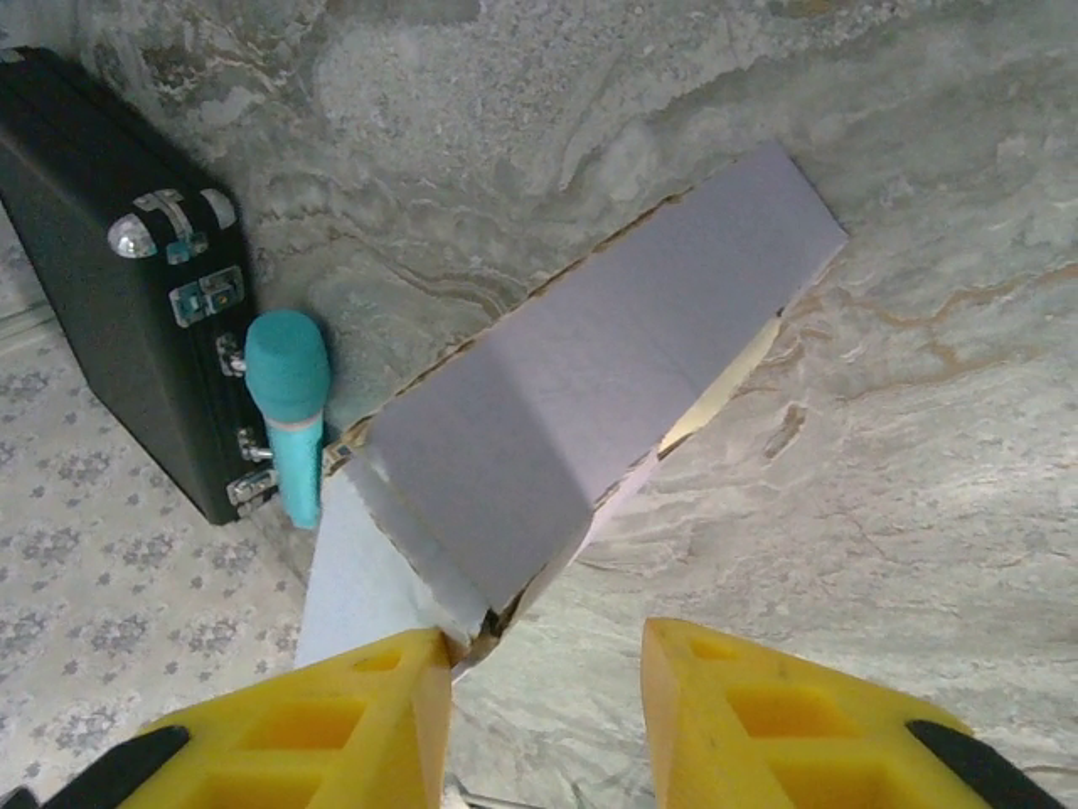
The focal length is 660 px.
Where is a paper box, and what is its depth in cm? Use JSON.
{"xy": [469, 489], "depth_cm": 9.0}
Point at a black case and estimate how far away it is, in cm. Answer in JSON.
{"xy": [155, 324], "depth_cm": 36.1}
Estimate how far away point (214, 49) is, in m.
0.300
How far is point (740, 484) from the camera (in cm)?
22.3
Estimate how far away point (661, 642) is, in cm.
8.2
